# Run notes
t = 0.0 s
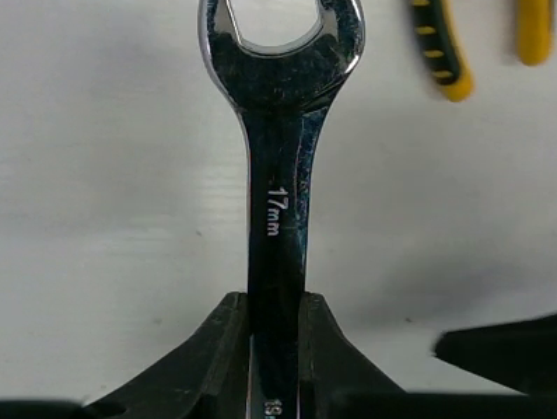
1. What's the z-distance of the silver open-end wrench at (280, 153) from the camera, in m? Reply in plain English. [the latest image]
Looks like 0.121 m.
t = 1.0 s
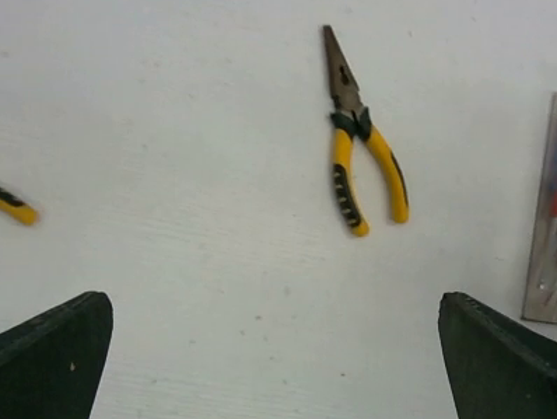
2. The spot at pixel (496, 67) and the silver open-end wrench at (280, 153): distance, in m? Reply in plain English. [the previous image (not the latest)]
That's roughly 0.151 m.
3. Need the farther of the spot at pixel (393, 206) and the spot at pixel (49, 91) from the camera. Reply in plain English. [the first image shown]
That would be the spot at pixel (393, 206).
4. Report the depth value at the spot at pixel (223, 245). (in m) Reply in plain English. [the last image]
0.388 m or so.
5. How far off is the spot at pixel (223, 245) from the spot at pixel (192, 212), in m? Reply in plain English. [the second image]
roughly 0.032 m
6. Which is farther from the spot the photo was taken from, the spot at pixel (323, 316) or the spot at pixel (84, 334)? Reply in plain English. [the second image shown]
The spot at pixel (323, 316).
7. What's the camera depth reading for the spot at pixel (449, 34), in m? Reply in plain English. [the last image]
About 0.481 m from the camera.
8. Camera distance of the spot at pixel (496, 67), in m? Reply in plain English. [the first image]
It's roughly 0.231 m from the lens.
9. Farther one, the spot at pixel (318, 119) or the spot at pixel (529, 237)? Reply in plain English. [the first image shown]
The spot at pixel (529, 237) is the more distant one.
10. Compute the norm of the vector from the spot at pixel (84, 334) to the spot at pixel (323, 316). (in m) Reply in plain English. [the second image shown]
roughly 0.294 m
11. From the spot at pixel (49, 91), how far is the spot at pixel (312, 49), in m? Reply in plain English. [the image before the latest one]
0.101 m
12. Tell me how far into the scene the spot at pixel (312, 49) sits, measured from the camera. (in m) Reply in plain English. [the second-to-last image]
Depth: 0.115 m.
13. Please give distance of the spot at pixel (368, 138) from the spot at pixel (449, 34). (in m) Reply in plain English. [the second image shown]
Approximately 0.136 m.
